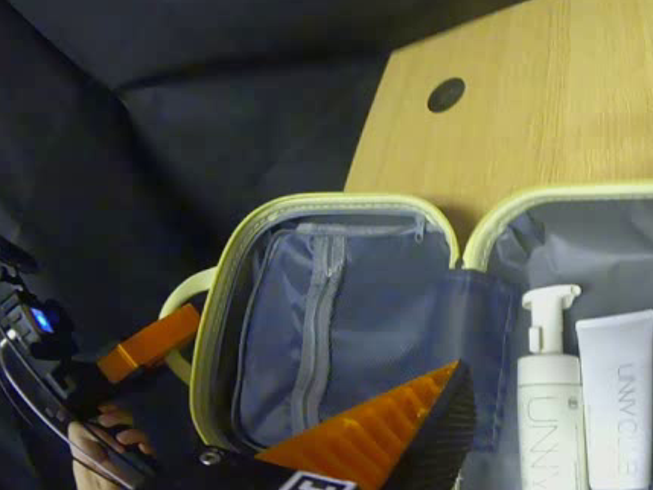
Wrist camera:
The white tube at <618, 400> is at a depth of 26.1 cm.
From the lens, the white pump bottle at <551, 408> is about 28.5 cm away.
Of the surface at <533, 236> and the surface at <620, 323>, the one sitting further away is the surface at <533, 236>.
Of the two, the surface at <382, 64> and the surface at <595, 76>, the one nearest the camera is the surface at <595, 76>.
